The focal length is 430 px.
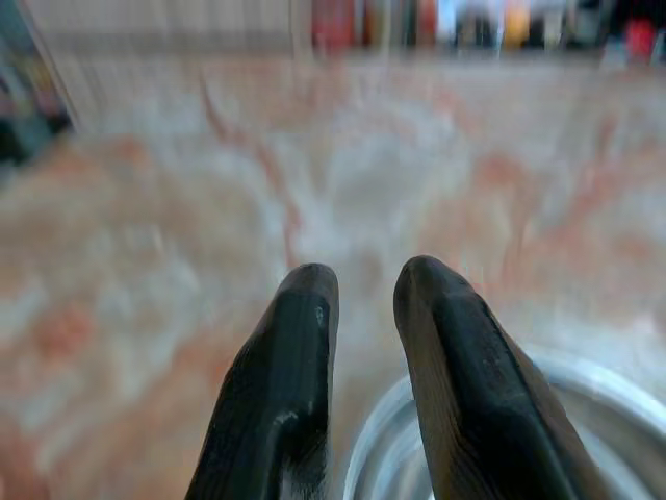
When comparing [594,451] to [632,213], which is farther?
[632,213]

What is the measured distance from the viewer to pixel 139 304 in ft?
0.999

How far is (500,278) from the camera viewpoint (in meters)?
0.326

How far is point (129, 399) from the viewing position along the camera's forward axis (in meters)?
0.247

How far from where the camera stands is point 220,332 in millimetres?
285

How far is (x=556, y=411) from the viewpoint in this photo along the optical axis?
0.060 metres

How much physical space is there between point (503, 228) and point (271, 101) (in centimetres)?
40.0

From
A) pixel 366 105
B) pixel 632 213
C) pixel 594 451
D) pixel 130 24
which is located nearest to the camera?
pixel 594 451

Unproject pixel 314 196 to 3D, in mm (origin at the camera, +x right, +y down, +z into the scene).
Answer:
(-20, -56, 414)

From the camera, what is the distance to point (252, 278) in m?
0.325

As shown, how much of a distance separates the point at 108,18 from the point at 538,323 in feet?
3.203

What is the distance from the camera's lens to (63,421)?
237 millimetres

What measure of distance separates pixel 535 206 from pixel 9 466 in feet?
1.426

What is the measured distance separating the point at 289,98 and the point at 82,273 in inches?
16.02

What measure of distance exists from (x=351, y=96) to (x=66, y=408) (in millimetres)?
541

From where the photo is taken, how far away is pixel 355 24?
41.34 inches

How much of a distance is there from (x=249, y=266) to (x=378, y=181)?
6.78 inches

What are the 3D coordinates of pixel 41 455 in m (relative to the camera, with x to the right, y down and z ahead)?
(-0.156, 0.108, 0.222)

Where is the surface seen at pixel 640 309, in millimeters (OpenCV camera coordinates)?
(221, 41, 301)

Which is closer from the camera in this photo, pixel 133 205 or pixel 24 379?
pixel 24 379

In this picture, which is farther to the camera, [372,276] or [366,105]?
[366,105]

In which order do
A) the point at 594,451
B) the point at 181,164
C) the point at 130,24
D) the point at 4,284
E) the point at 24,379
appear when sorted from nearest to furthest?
the point at 594,451 → the point at 24,379 → the point at 4,284 → the point at 181,164 → the point at 130,24

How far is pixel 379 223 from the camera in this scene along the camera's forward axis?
0.379 metres
